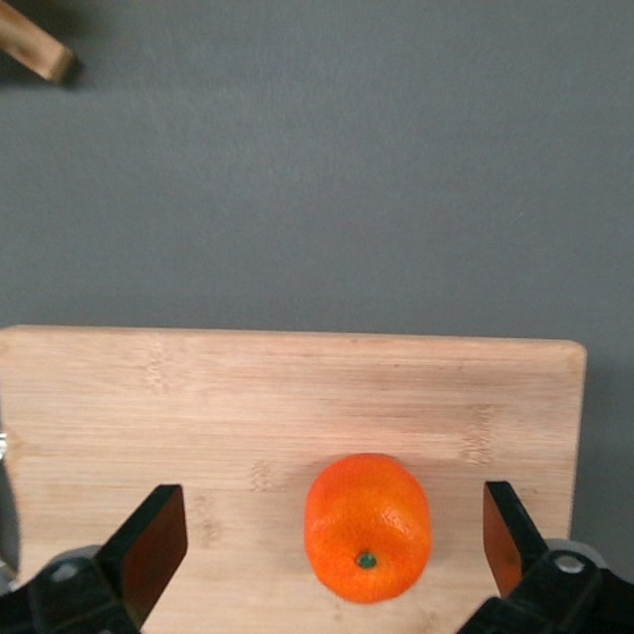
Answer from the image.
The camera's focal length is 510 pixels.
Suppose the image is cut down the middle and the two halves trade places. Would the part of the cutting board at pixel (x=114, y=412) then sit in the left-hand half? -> No
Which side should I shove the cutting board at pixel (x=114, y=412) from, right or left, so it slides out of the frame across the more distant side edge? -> Left
